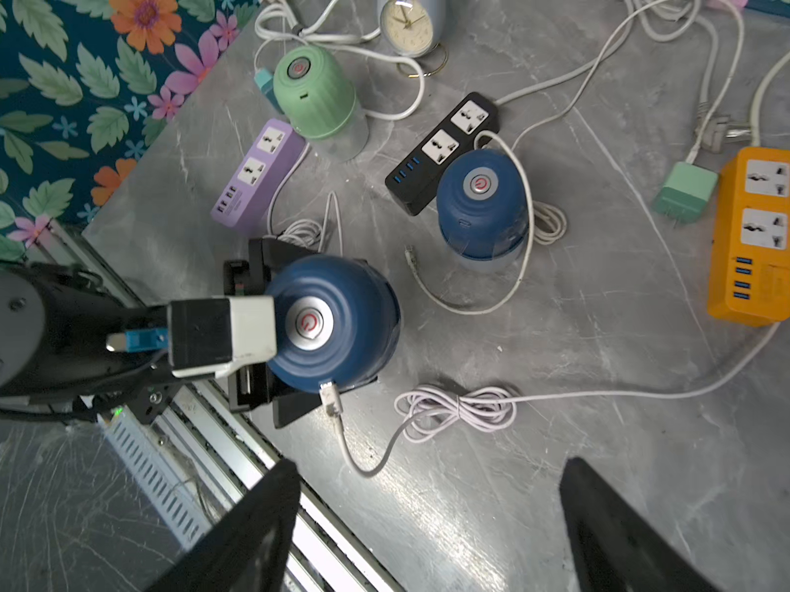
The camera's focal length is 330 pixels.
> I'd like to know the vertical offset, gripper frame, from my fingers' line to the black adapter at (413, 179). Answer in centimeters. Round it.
up: 2 centimetres
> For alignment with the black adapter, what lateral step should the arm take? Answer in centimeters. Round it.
left: 1 centimetre
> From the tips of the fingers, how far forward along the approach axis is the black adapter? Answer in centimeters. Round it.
approx. 35 centimetres
